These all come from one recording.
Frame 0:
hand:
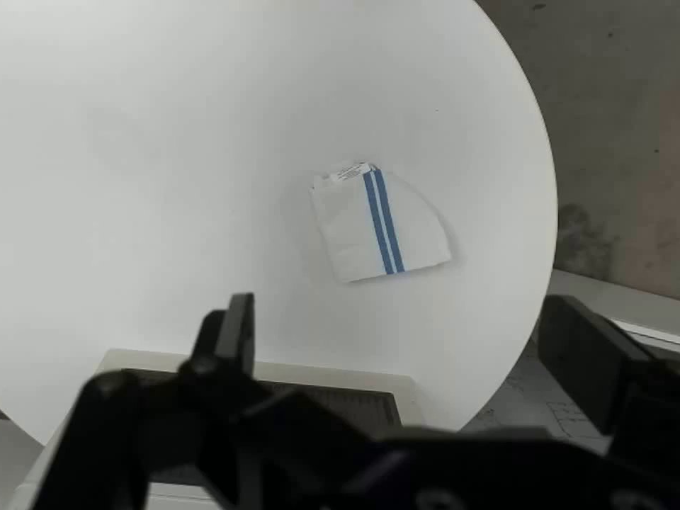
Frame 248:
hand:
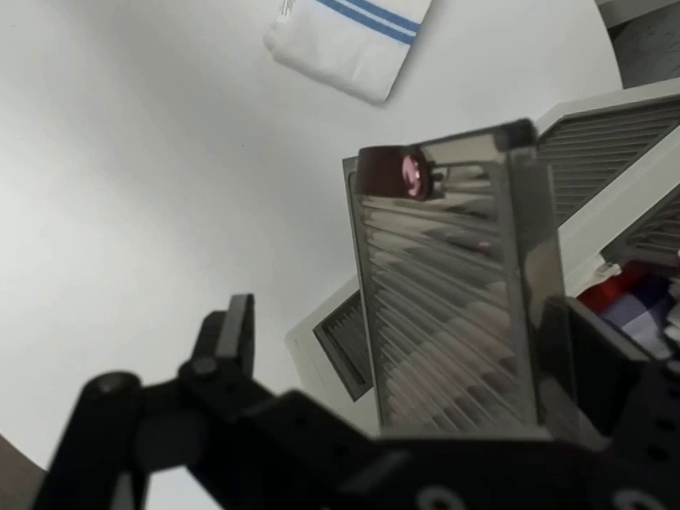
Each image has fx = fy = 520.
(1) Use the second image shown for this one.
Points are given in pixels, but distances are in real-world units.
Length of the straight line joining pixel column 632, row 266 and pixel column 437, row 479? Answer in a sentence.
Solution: Pixel column 437, row 479 lies at a distance from pixel column 632, row 266 of about 32.3cm.
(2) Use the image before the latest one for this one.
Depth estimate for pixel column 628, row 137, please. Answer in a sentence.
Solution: Pixel column 628, row 137 sits 145.9cm from the camera.
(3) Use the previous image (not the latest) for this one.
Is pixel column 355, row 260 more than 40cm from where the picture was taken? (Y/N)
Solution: Y
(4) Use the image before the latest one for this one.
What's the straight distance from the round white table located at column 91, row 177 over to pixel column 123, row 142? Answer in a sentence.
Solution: A straight line from the round white table located at column 91, row 177 to pixel column 123, row 142 would be 6.7cm long.
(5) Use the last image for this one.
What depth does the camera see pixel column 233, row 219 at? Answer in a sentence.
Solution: The scene depth at pixel column 233, row 219 is 61.2cm.
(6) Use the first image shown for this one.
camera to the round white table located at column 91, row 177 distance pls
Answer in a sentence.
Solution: Relative to the camera, the round white table located at column 91, row 177 sits at a depth of 66.7cm.
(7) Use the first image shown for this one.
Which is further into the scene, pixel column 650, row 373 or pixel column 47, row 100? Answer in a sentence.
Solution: In terms of distance to the camera, between pixel column 650, row 373 and pixel column 47, row 100 the larger belongs to pixel column 47, row 100.
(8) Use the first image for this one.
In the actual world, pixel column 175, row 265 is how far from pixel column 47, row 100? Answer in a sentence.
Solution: The direct distance between pixel column 175, row 265 and pixel column 47, row 100 works out to 26.5cm.
